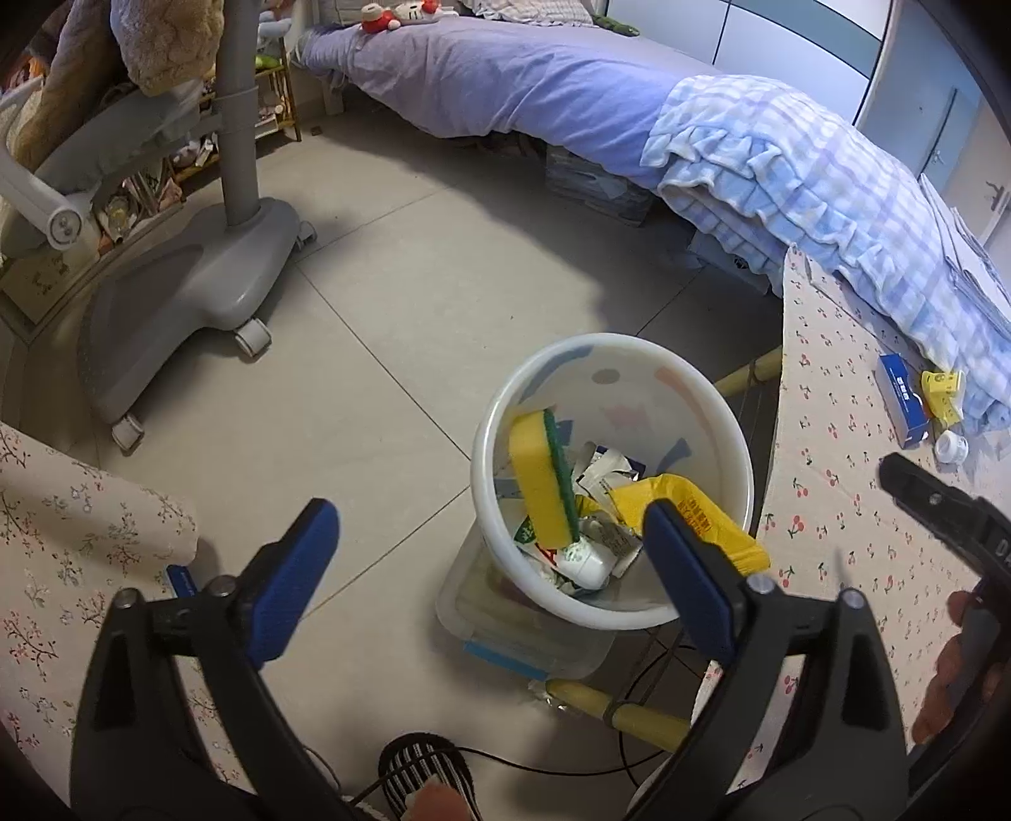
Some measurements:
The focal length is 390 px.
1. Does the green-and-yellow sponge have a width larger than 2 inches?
No.
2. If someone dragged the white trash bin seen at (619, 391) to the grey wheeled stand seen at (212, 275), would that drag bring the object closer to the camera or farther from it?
farther
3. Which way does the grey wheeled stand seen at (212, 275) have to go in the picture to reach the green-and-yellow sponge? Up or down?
down
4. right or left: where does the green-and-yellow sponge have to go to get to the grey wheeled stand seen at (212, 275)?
left
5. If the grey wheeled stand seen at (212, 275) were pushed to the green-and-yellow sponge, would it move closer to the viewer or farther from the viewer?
closer
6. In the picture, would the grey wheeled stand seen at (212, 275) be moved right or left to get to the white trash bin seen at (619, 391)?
right
